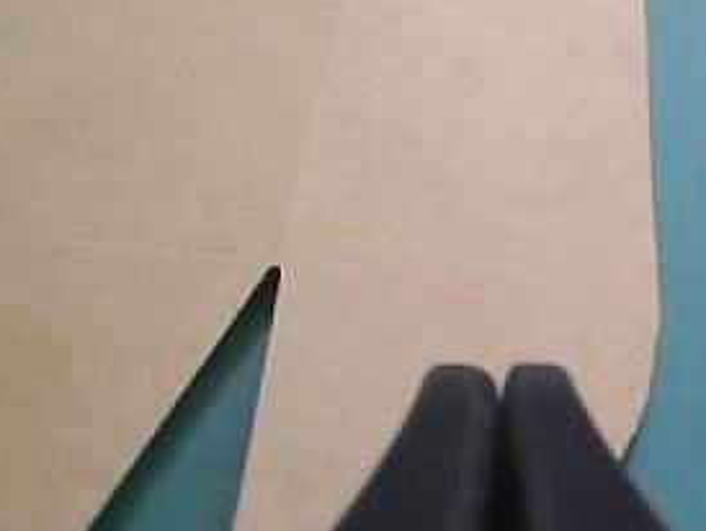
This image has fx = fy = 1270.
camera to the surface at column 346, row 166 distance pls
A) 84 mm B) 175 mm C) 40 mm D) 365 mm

D) 365 mm

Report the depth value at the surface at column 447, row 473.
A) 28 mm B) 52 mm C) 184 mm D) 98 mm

D) 98 mm

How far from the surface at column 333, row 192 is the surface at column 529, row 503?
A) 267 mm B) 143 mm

A) 267 mm

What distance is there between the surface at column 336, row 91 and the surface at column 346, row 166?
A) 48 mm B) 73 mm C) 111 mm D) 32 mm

D) 32 mm

